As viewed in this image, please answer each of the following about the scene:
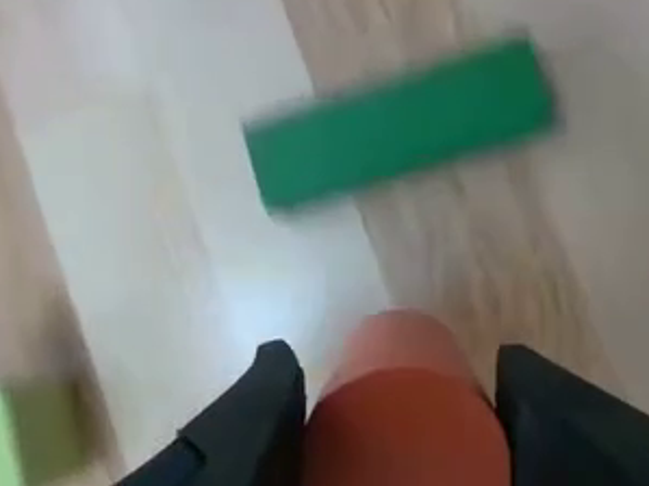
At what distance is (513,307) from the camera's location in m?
0.180

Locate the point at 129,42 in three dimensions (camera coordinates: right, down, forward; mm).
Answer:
(-56, -57, 202)

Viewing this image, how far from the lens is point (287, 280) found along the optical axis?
0.627 ft

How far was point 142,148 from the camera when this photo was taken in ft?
0.658

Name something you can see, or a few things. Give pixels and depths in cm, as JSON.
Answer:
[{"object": "red cylinder", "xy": [406, 467], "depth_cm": 9.7}]

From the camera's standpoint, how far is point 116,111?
0.664 feet

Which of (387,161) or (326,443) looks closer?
(326,443)

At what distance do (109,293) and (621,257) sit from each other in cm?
13.9

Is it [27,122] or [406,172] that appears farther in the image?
[27,122]

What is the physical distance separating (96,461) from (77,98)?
0.343 feet

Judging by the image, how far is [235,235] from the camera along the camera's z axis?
0.194 m

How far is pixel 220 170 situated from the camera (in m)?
0.196

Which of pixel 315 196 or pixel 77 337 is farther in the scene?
pixel 77 337

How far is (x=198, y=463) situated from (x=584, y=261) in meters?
0.135

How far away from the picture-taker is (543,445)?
0.084m

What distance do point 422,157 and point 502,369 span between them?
0.275 feet

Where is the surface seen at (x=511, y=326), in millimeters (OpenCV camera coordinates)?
(48, 22, 180)

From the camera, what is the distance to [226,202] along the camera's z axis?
0.640 ft
